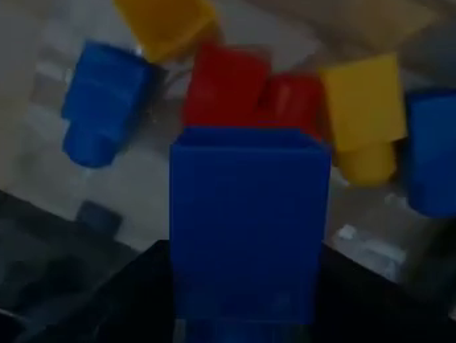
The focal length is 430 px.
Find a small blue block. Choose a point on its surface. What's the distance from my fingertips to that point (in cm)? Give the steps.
Where the fingertips would meet: at (239, 256), depth ≈ 10.9 cm
Small blue block: at (116, 77), depth ≈ 20.0 cm
Forward = object depth − fingertip depth = 20.0 − 10.9 = 9.1 cm
Right of the fingertips ≈ -4.8 cm
Down from the fingertips ≈ -6.7 cm
Straight-line distance = √(forward² + right² + down²) = √(9.1² + (-4.8)² + (-6.7)²) = 12.3 cm
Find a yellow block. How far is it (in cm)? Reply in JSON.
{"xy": [165, 9], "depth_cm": 16.7}
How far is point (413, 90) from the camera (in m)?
0.220
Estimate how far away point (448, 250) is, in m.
0.233
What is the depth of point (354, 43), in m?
0.217
